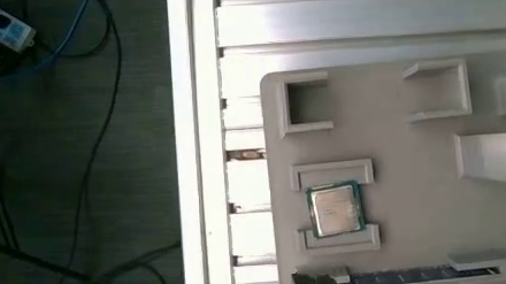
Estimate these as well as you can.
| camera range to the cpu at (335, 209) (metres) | 0.326 |
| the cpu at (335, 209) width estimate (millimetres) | 37 |
